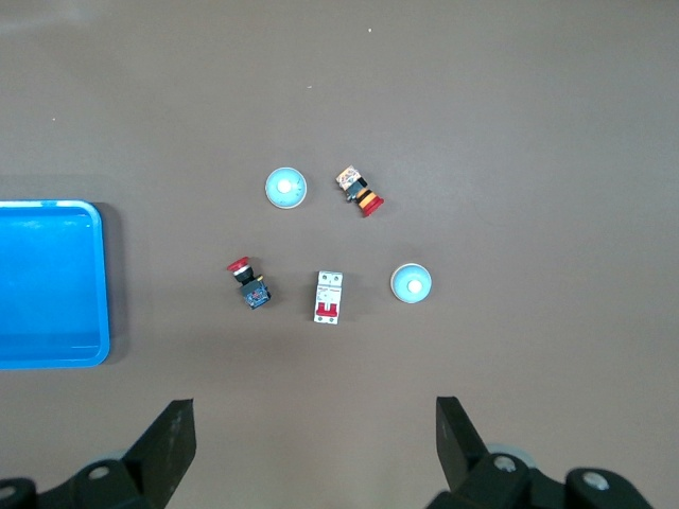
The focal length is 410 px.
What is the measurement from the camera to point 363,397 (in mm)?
683

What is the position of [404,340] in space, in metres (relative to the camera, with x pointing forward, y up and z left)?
(0.675, -0.139, -0.103)

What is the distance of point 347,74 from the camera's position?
2.088 feet

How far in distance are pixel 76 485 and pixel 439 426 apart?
4.20 inches

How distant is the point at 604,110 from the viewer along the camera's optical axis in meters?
0.644

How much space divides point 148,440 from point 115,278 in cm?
62.4

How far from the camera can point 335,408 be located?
2.245ft

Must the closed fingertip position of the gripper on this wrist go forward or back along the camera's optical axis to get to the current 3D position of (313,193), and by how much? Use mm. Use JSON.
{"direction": "forward", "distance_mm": 489}

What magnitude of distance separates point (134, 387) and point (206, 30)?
0.585 metres

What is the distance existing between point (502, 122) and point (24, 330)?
84.1 centimetres

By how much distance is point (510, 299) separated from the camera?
0.671m

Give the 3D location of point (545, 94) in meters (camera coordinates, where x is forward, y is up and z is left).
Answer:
(0.642, 0.254, -0.321)

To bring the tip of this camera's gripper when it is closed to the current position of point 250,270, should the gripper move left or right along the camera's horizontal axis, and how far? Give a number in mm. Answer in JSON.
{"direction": "left", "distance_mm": 131}

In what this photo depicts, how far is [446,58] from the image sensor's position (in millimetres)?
636

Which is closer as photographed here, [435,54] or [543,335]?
[435,54]

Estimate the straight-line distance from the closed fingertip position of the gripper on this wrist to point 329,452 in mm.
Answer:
593

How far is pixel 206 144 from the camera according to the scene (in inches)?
25.34

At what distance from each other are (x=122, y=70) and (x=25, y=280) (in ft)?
1.215

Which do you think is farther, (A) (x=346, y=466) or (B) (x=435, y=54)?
(A) (x=346, y=466)

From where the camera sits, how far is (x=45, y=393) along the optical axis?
26.61 inches

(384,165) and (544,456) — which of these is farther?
(544,456)

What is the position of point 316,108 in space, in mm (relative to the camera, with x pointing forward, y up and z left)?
(641, 231, 40)

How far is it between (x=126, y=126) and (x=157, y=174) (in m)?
0.087

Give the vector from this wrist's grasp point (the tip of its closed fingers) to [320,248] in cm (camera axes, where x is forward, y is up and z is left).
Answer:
(49.7, 7.2, 2.3)

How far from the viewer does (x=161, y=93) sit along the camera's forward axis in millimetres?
636
